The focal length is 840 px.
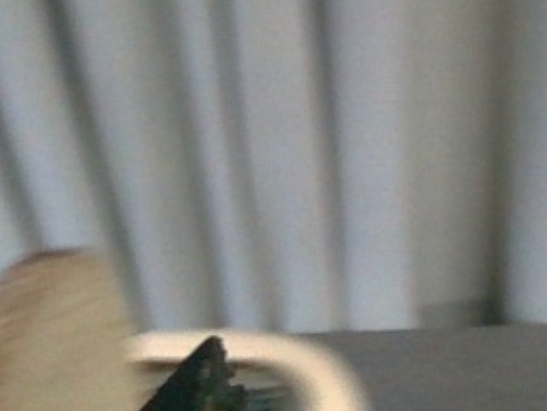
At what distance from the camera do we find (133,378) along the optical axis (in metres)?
0.29

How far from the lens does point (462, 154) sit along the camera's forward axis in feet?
1.66

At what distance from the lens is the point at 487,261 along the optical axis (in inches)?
21.70

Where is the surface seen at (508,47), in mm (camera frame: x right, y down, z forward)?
(133, -89, 460)

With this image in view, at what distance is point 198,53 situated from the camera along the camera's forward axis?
442 mm

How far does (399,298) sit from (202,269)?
127 millimetres

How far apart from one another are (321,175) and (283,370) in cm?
19.4

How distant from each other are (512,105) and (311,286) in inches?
6.59

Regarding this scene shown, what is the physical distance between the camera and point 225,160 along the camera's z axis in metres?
0.48

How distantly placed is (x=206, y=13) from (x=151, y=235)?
151 millimetres

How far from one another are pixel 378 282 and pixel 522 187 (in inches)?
4.27

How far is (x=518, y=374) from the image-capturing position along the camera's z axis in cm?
51.5

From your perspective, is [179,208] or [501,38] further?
[179,208]

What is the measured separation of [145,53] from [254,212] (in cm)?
11.5

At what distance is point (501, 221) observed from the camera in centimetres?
52.8

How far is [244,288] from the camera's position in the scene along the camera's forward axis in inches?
21.18

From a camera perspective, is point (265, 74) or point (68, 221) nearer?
point (265, 74)

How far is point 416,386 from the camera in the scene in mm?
515

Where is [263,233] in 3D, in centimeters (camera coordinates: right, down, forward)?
(-0.5, 1.7, 51.3)

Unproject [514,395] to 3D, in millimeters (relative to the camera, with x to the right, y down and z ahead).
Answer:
(146, 115, 499)
